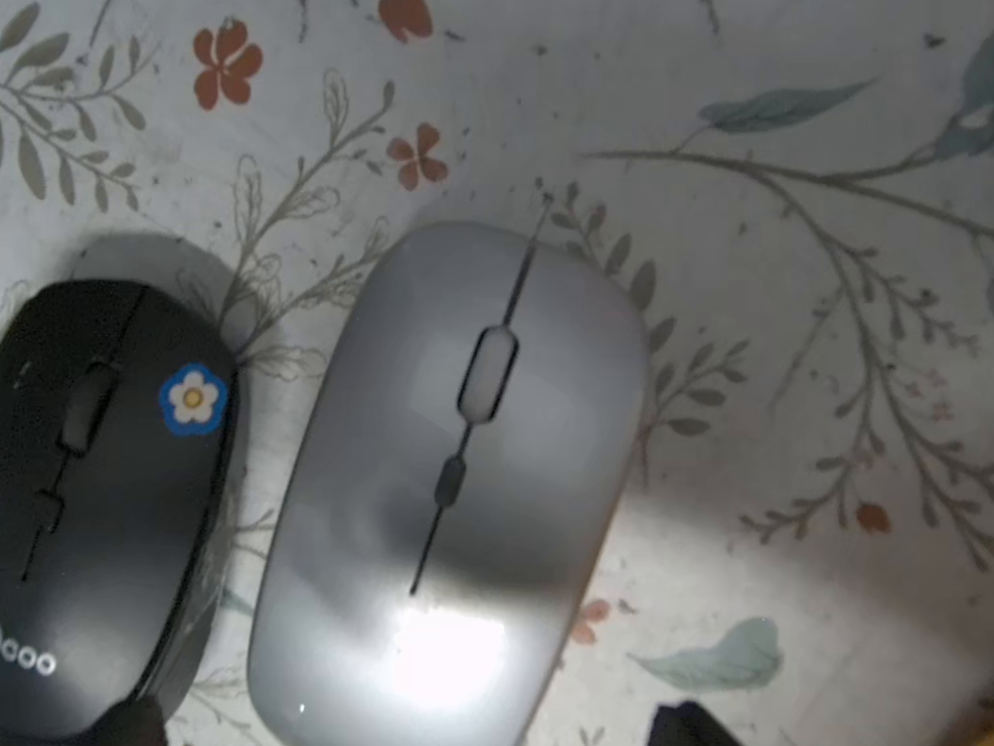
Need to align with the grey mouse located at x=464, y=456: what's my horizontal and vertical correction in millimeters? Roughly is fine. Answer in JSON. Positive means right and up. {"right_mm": 8, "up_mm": 20}
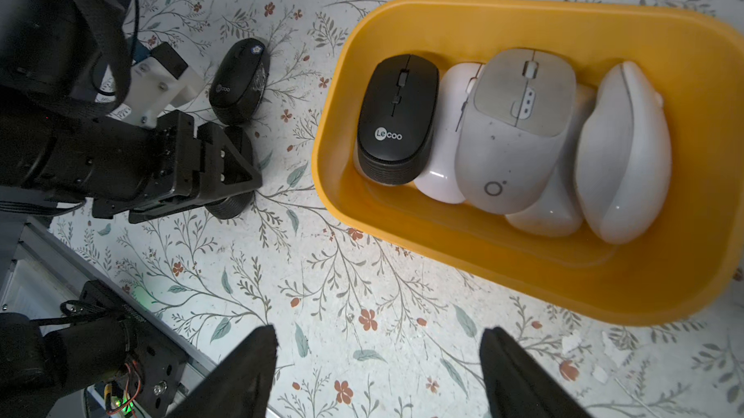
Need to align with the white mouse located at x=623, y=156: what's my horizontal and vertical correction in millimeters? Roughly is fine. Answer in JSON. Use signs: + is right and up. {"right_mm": 139, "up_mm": 30}
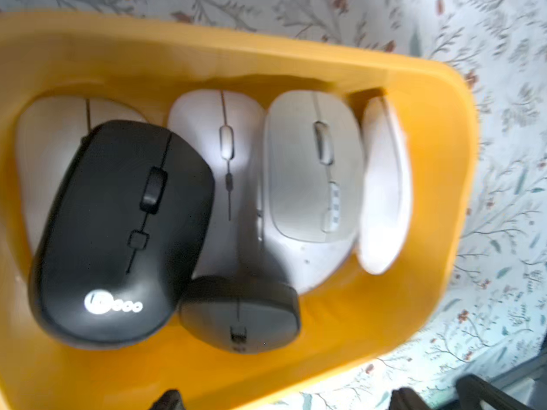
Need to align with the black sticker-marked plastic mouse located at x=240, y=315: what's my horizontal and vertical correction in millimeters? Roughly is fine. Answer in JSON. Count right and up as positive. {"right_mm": -18, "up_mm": 8}
